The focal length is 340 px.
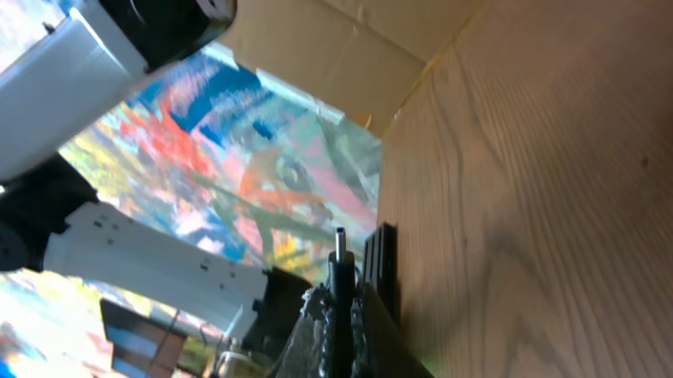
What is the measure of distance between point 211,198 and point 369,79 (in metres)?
0.67

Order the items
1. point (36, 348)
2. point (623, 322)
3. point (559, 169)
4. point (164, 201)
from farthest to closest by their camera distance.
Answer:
point (36, 348) > point (164, 201) > point (559, 169) > point (623, 322)

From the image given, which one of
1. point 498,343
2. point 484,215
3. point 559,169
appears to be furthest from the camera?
point 484,215

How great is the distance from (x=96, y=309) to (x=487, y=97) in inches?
86.19

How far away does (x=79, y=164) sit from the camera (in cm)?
112.0

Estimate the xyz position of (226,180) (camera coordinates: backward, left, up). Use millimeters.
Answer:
(-1068, 334, 23)

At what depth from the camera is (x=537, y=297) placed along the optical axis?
25.2cm

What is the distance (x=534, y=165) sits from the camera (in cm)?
31.6

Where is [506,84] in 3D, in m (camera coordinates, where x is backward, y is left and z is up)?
(-0.425, -0.217, 0.129)

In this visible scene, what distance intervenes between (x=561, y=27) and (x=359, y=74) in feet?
1.48

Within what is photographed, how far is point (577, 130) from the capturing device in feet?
0.94

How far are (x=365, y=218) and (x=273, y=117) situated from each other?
0.42 meters

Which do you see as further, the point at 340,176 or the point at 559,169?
the point at 340,176

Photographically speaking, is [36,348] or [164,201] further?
[36,348]

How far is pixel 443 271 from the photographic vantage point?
371 mm

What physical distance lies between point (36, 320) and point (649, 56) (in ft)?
9.57

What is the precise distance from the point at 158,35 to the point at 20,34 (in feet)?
3.19

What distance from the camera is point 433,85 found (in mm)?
665

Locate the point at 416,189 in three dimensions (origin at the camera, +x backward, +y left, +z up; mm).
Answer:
(-528, -129, -3)

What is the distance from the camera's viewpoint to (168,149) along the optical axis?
1.02m

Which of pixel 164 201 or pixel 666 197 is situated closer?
pixel 666 197

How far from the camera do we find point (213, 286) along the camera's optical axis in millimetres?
336

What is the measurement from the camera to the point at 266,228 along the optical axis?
3.870 feet
